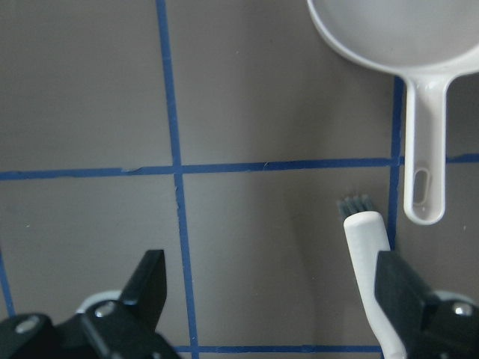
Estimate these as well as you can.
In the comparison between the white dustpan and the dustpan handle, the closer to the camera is the dustpan handle.
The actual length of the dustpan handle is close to 13.7 cm.
